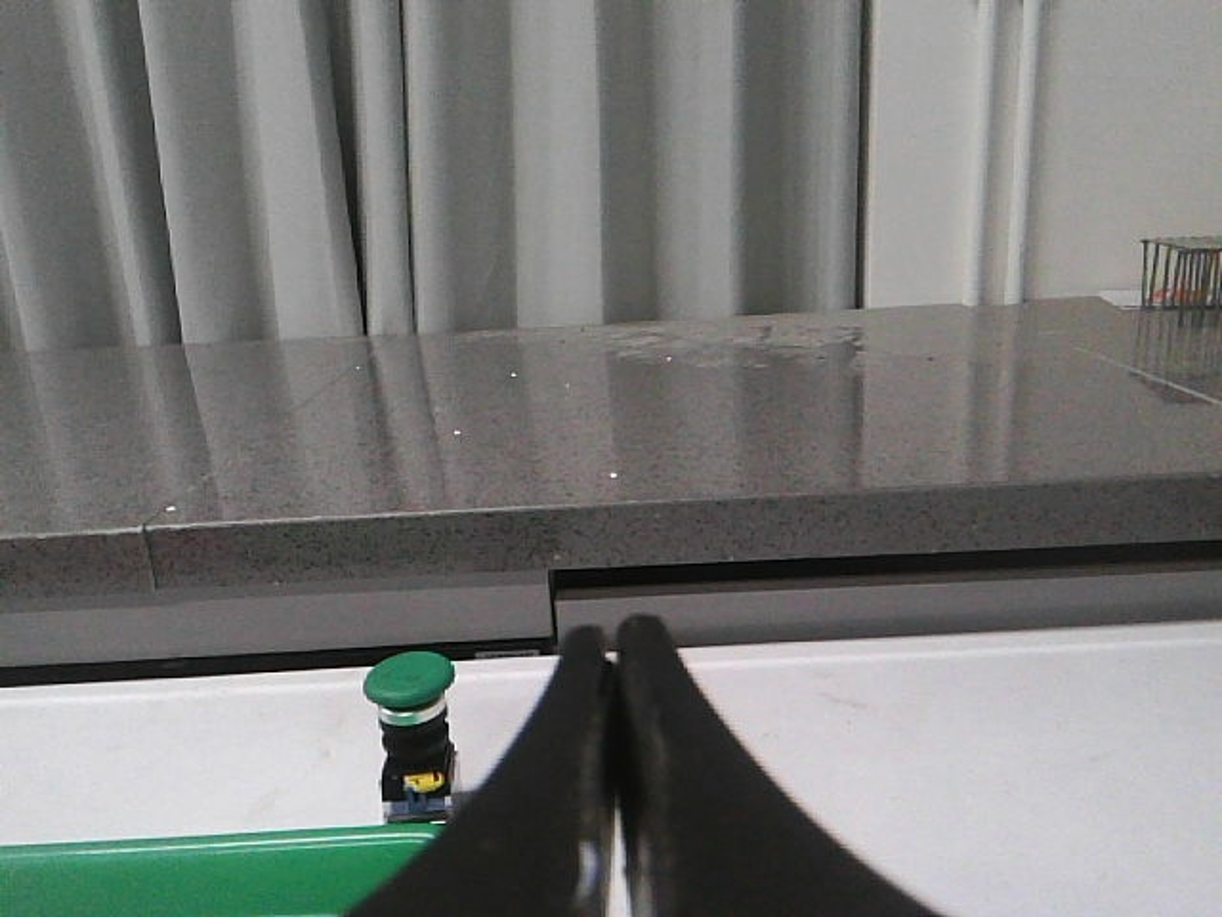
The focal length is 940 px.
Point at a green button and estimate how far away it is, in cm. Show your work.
Position in the image: (409, 679)
Edge pixels: (366, 691), (453, 669)
Apparent size = √((453 - 366)² + (691 - 669)²) = 90 px
Real size ≈ 3.7 cm
Depth = focal length · real size / apparent size = 940 · 3.7 / 90 = 38.6 cm
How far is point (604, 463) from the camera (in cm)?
60.6
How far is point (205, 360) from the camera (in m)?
1.028
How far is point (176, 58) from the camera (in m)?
1.043
